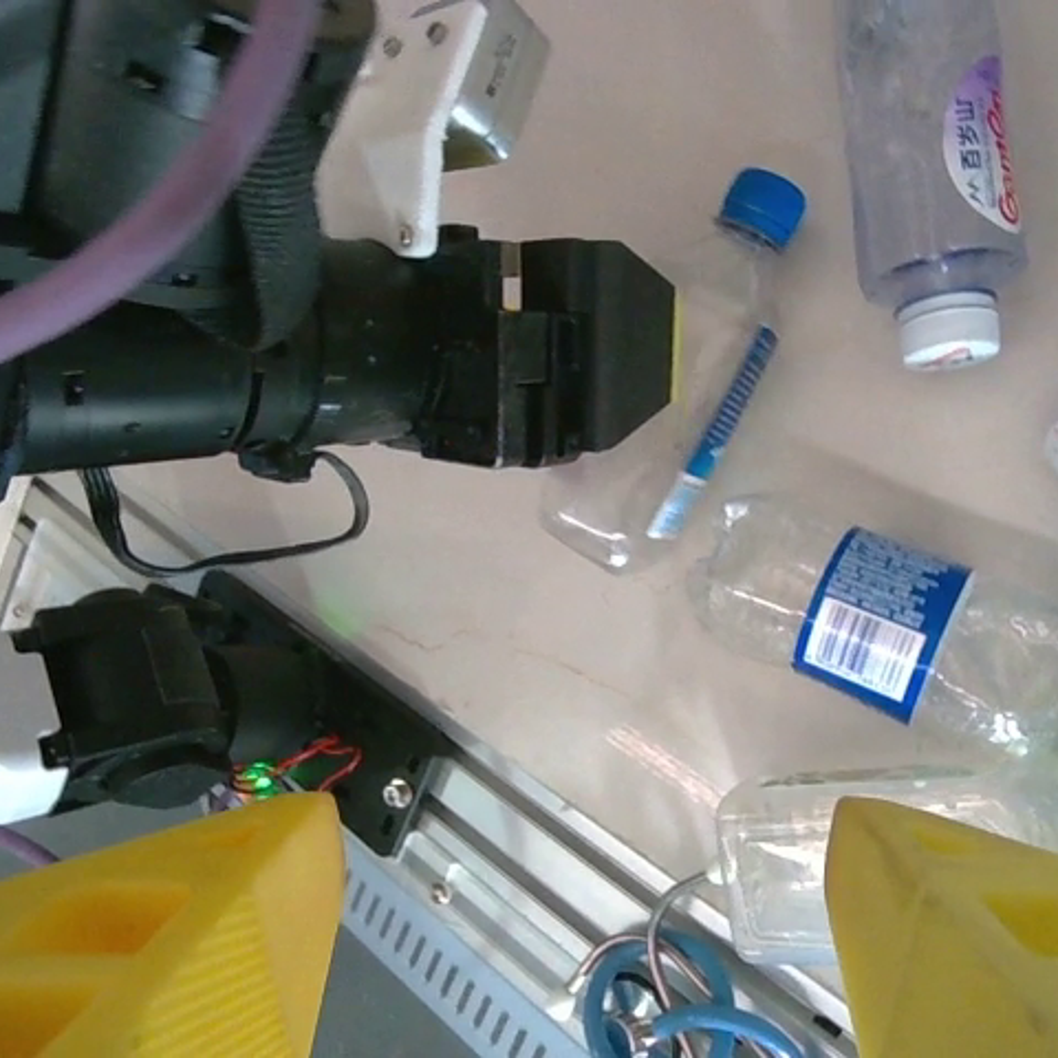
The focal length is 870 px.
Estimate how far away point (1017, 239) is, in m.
0.280
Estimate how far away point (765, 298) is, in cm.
35.9
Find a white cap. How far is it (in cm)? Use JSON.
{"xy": [953, 329], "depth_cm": 28.5}
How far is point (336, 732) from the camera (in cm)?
44.2
